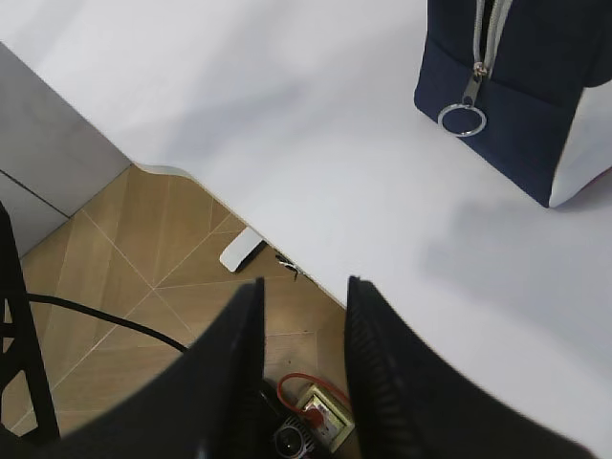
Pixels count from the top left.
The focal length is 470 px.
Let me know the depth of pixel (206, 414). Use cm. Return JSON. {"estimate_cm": 6.6}
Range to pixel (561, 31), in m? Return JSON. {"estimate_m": 0.231}
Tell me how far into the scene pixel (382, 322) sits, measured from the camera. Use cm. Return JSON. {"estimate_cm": 9.4}
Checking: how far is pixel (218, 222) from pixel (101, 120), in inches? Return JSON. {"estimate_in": 37.7}
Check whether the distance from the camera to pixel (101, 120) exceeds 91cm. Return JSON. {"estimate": false}
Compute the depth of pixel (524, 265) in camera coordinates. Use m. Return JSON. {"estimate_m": 0.328}
